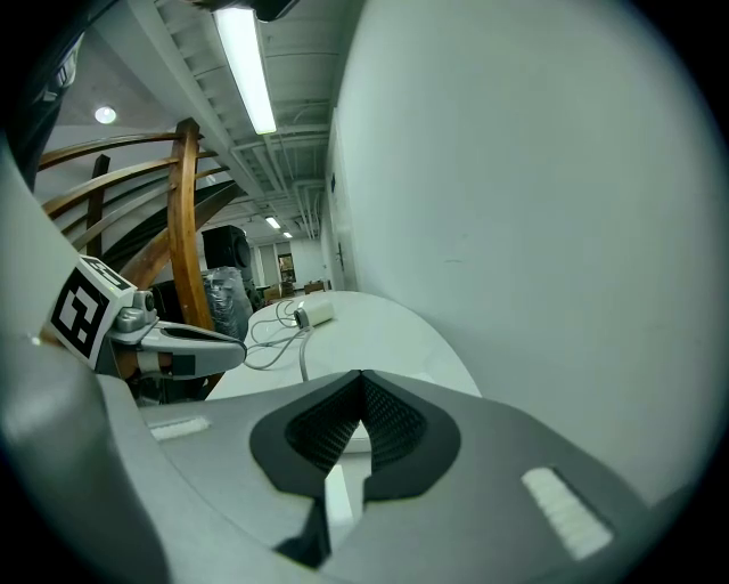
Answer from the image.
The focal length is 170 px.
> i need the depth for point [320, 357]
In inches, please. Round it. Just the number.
14
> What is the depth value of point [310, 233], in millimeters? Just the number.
3634
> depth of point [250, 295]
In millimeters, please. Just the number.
2312
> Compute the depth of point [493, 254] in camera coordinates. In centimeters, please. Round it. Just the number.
24
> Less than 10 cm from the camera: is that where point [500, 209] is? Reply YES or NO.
NO
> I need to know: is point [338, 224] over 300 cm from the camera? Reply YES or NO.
NO
